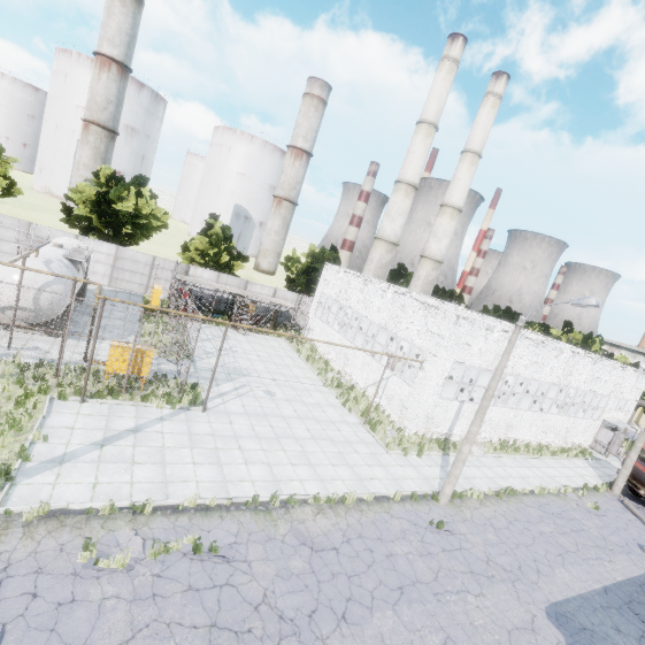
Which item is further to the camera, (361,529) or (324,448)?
(324,448)

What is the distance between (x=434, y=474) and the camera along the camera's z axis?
61.0ft

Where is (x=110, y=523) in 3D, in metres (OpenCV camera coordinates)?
(-5.78, 5.54, 10.22)

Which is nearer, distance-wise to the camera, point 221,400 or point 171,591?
point 171,591

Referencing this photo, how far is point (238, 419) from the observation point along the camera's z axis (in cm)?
1786

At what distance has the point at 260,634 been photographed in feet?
28.1

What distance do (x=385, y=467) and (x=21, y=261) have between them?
19.8 m

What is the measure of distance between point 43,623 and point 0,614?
827 millimetres

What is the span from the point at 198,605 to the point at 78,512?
431 centimetres

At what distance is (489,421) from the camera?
24907 mm

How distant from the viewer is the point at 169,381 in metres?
18.8

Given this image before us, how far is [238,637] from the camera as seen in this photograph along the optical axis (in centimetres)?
835

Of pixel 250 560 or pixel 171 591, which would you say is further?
pixel 250 560

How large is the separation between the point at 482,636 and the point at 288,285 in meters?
35.9

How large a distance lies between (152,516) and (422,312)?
17883 mm

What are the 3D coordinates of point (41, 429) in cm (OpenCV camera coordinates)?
(-967, 373, 1302)

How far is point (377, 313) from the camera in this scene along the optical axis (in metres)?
27.3

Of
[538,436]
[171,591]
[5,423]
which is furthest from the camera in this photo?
[538,436]

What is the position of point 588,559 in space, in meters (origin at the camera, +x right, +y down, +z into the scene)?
(11.62, 10.37, 15.50)

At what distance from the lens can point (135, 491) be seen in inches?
456

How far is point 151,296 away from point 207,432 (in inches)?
700

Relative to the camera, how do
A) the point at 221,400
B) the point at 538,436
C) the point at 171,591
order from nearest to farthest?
the point at 171,591 < the point at 221,400 < the point at 538,436

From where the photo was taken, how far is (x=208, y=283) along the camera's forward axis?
32.6 m
